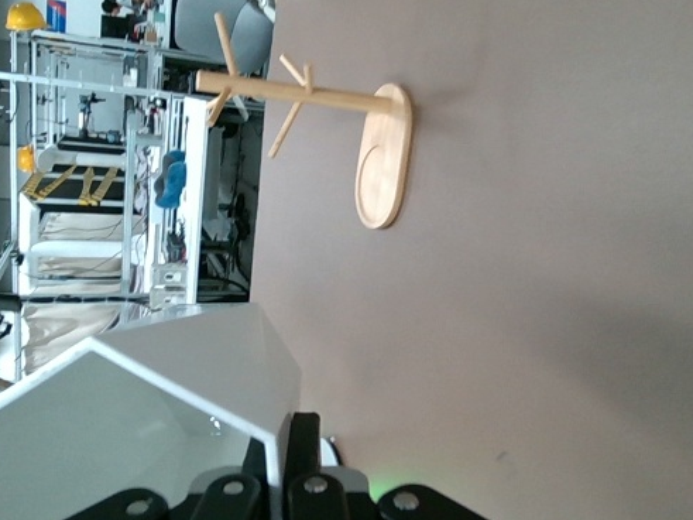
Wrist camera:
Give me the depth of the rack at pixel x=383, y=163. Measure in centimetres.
~84.2 centimetres
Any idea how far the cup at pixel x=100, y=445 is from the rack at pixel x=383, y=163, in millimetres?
~717 millimetres
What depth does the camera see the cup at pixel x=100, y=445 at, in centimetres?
~16.8 centimetres
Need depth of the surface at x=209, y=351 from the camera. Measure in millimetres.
~155 millimetres
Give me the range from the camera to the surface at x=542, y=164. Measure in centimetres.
~55.6 centimetres
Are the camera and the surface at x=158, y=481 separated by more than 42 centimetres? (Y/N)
N
